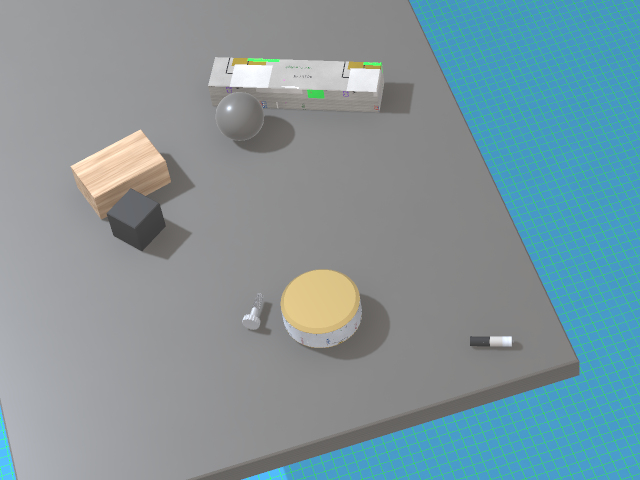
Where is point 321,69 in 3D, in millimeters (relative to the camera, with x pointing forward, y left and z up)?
(2141, -2, 200)

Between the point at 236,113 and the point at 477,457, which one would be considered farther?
the point at 477,457

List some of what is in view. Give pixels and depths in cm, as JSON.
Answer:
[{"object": "block", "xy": [120, 172], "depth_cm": 207.1}, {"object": "battery", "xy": [491, 341], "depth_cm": 191.0}]

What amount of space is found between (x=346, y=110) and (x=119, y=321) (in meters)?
0.380

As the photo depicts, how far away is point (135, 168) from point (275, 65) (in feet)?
0.710

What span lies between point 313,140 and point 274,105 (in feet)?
0.234

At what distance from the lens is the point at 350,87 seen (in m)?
2.118

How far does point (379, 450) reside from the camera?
2819 millimetres

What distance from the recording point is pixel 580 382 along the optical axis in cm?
285.6

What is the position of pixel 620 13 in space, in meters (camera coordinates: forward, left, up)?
(3.339, -0.551, 0.415)

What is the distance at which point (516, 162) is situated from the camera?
3.147 metres

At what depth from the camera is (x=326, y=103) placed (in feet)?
7.017

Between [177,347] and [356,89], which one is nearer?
[177,347]

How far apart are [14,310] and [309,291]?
335 millimetres

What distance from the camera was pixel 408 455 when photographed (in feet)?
9.214

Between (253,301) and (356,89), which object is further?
(356,89)

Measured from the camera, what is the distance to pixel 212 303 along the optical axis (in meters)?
1.992

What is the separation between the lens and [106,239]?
6.772ft
